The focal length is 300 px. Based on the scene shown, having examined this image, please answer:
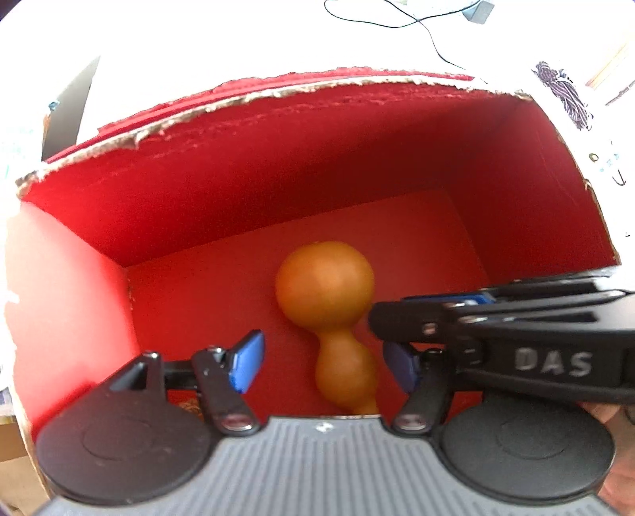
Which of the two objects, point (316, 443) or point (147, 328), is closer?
point (316, 443)

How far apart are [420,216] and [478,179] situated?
0.158ft

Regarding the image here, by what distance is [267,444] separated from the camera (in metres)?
0.05

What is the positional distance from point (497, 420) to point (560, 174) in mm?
132

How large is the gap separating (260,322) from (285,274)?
0.04 m

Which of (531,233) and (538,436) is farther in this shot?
(531,233)

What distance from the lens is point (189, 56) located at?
27.4cm

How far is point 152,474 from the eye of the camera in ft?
0.12

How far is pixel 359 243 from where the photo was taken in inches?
7.07

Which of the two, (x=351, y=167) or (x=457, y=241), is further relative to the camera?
(x=457, y=241)

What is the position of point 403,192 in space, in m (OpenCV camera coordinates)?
(0.052, -0.048, 0.191)

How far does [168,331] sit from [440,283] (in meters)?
0.17

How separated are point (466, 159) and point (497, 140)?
0.03m

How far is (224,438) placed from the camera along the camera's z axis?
54mm

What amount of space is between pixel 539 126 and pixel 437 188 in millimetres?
92

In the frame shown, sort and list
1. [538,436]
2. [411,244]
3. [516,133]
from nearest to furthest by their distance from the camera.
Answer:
1. [538,436]
2. [516,133]
3. [411,244]

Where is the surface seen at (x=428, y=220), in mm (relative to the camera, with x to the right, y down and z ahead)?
(69, -29, 191)

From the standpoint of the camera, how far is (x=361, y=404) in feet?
0.45

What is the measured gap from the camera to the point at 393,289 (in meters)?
0.17

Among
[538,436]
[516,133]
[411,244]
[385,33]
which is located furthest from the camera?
[385,33]

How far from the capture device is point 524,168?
0.14 m

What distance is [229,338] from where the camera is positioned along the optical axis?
0.15 meters

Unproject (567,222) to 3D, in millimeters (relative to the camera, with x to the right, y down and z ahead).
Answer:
(129, -22, 118)
